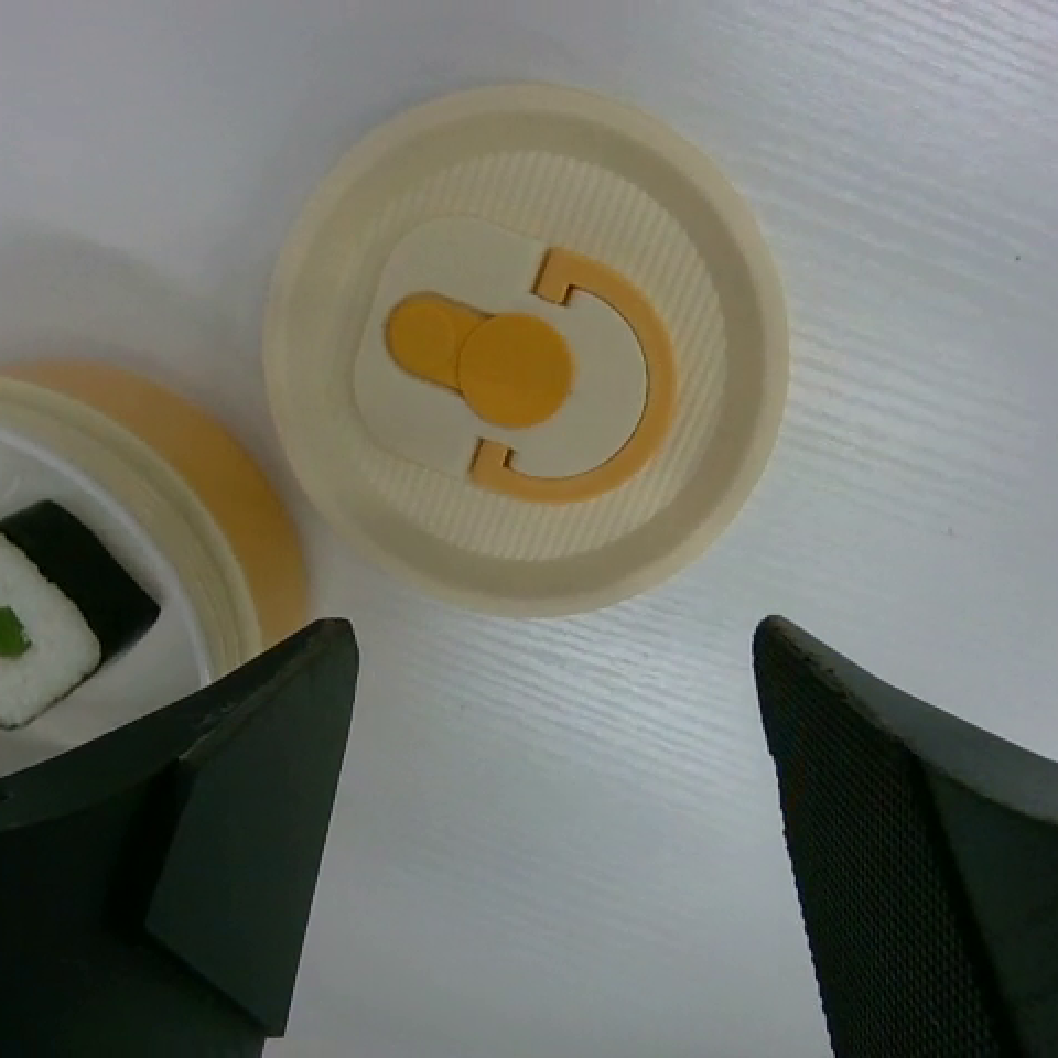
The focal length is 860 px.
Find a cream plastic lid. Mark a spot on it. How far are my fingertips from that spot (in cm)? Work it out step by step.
Where the fingertips would meet: pixel (548, 641), depth ≈ 14.9 cm
Cream plastic lid: pixel (527, 353), depth ≈ 18.7 cm
Forward = object depth - fingertip depth = 18.7 - 14.9 = 3.8 cm
Right of the fingertips ≈ -0.4 cm
Down from the fingertips ≈ -5.7 cm
Distance = sqrt(forward^2 + right^2 + down^2) = sqrt(3.8^2 + (-0.4)^2 + (-5.7)^2) = 6.9 cm
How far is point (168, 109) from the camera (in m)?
0.193
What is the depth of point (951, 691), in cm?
22.2
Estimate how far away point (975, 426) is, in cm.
20.1
